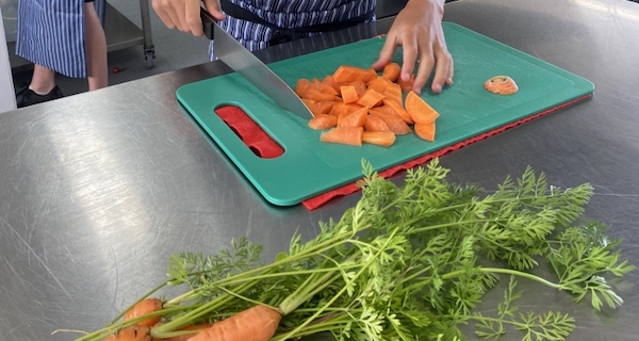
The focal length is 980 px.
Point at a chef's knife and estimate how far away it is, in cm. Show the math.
Position in the image: (251, 67)
Opposite edges: (200, 16), (309, 118)
Size in pixels = sqrt((309 - 200)**2 + (118 - 16)**2) = 149 px
Real size ~ 19.0 cm
Distance from the camera = focal length * real size / size in pixels = 980 * 19.0 / 149 = 125.0 cm
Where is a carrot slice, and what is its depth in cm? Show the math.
Position in the image: (344, 135)
Opposite edges: (320, 135), (363, 133)
Size in pixels = sqrt((363 - 320)**2 + (135 - 133)**2) = 43 px
Real size ~ 5.3 cm
Distance from the camera = focal length * real size / size in pixels = 980 * 5.3 / 43 = 120.8 cm
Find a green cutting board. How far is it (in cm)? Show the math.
Position in the image: (343, 160)
Opposite edges: (215, 141), (586, 80)
Size in pixels = sqrt((586 - 215)**2 + (141 - 80)**2) = 376 px
Real size ~ 47.9 cm
Distance from the camera = focal length * real size / size in pixels = 980 * 47.9 / 376 = 124.8 cm
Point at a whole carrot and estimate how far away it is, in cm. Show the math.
Position in the image: (145, 310)
Opposite edges: (123, 319), (161, 306)
Size in pixels = sqrt((161 - 123)**2 + (319 - 306)**2) = 40 px
Real size ~ 3.7 cm
Distance from the camera = focal length * real size / size in pixels = 980 * 3.7 / 40 = 90.7 cm
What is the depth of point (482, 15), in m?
1.542
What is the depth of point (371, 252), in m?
0.885
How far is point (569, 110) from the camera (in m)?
1.286
